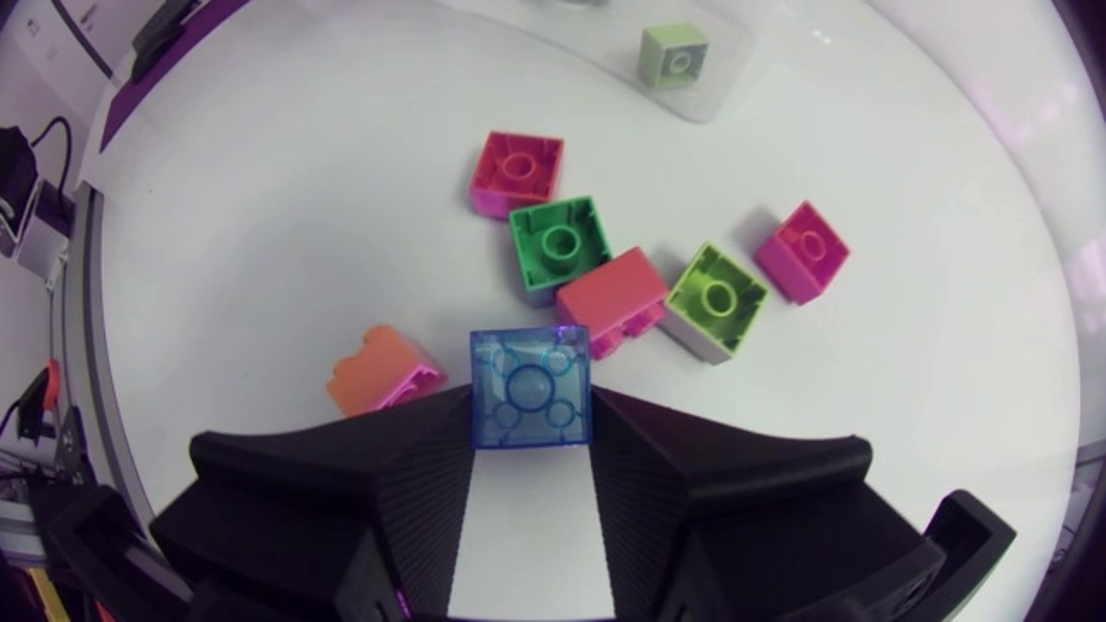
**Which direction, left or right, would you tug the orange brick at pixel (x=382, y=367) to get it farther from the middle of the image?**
left

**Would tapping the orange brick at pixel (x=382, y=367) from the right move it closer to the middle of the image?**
no

